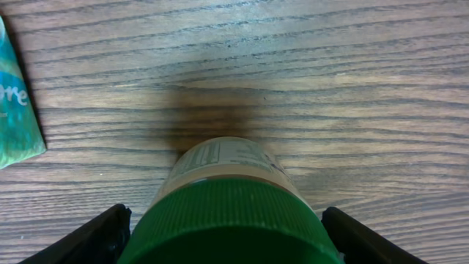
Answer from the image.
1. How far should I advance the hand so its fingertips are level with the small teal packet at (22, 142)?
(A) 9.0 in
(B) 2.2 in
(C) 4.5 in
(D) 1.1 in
D
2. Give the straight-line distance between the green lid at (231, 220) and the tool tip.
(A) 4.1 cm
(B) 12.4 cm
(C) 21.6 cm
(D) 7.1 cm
A
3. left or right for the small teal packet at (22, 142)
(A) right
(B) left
B
